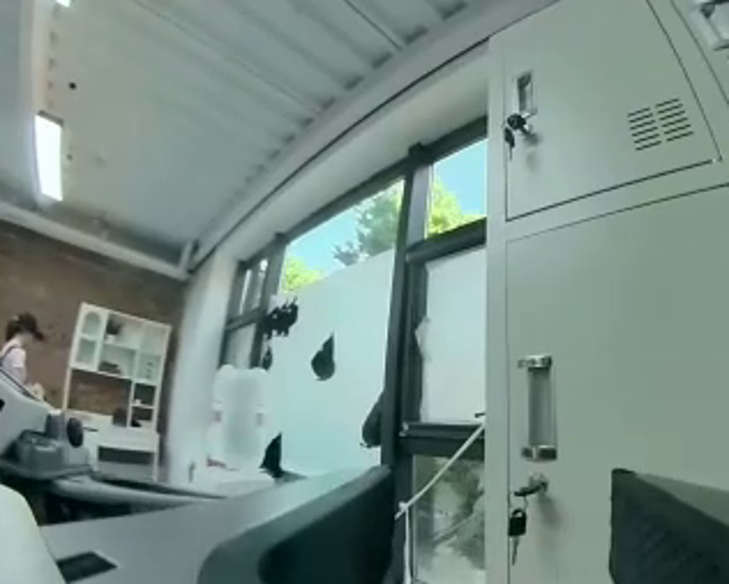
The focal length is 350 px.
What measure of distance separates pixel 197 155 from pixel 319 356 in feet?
6.431

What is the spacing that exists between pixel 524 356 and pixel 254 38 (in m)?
2.180

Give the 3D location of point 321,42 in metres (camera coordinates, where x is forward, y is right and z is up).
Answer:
(1.725, -0.310, 1.312)

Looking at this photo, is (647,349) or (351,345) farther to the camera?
(351,345)

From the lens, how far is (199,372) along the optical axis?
11.836 ft

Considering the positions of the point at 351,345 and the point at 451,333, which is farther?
the point at 351,345

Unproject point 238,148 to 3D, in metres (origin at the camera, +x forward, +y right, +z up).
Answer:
(2.704, -1.006, 1.072)

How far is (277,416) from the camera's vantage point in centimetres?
246.6

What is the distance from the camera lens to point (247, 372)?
5.588ft

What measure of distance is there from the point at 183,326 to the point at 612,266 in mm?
4610

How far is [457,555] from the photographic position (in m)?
1.120

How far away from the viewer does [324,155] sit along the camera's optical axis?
2.241 metres

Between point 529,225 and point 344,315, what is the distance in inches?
68.77

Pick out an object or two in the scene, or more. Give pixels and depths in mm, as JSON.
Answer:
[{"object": "upright door handle", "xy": [538, 402], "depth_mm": 310}]

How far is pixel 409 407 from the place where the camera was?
1.455 meters

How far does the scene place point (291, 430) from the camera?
2.263 meters

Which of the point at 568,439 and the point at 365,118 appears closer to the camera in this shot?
the point at 568,439

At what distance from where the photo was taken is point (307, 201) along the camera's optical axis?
269.5 centimetres
